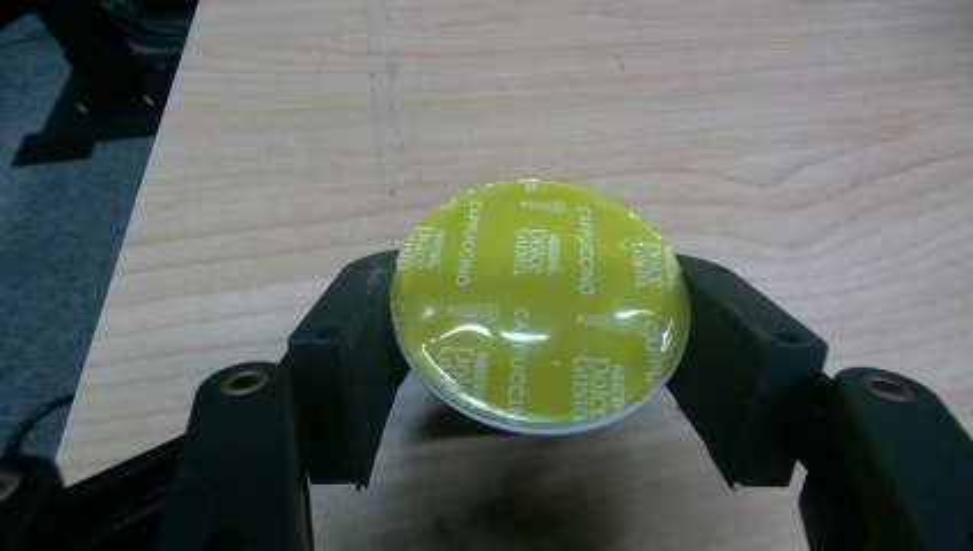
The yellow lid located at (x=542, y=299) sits 88mm from the camera.
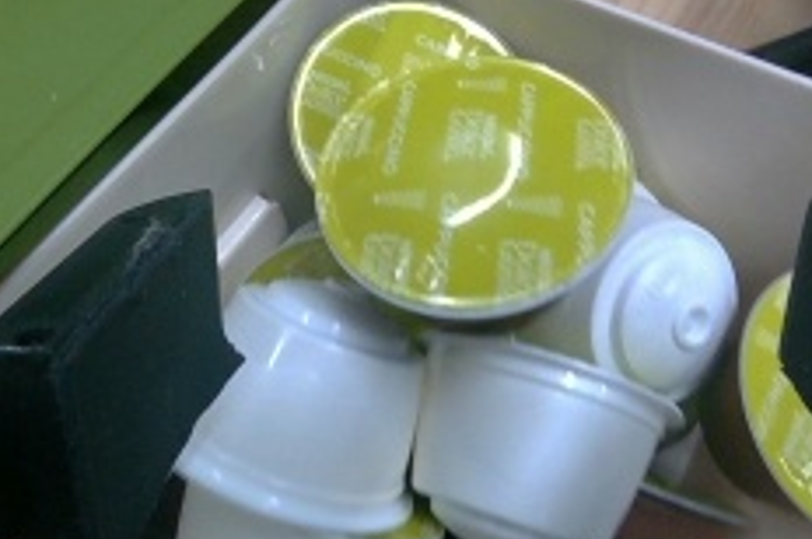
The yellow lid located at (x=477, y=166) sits 127mm from the camera.
